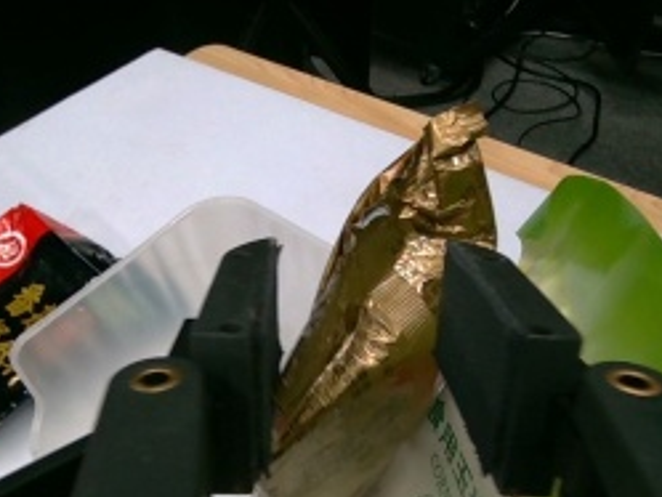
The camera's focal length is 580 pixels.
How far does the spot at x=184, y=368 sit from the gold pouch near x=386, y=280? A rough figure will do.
The distance is about 5 cm.
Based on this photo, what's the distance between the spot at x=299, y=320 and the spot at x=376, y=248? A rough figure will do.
It comes to 19 cm.
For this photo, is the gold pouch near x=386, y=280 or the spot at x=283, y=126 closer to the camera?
The gold pouch near x=386, y=280 is in front.
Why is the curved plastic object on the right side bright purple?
It isn't purple; the curved plastic object on the right is green.
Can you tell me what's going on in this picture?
A black gripper is positioned around a gold foil packet above a white-topped table, with a translucent plastic container, a red and black package and a green plastic object nearby, and cables on the floor behind.
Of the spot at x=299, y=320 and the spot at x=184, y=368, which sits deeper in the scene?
That's the spot at x=299, y=320.
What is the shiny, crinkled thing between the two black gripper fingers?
It looks like a gold foil pouch or packet with a crumpled top.
